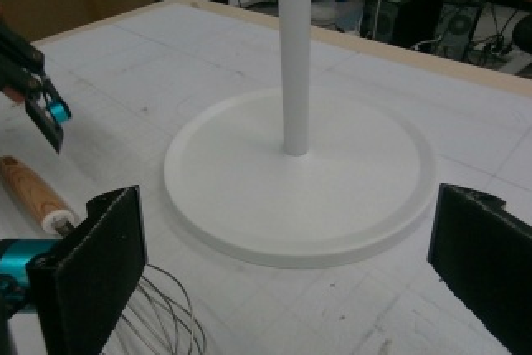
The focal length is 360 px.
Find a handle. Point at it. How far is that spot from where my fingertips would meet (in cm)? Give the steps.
Where the fingertips would meet: at (277, 210), depth ≈ 11.2 cm
Handle: at (47, 207), depth ≈ 23.6 cm
Ahead = object depth - fingertip depth = 23.6 - 11.2 = 12.4 cm
Right of the fingertips ≈ -14.2 cm
Down from the fingertips ≈ 0.5 cm
Total distance = √(ahead² + right² + down²) = √(12.4² + (-14.2)² + 0.5²) = 18.9 cm
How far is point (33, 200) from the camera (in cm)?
24.3
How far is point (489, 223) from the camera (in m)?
0.078
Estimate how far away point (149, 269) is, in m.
0.221
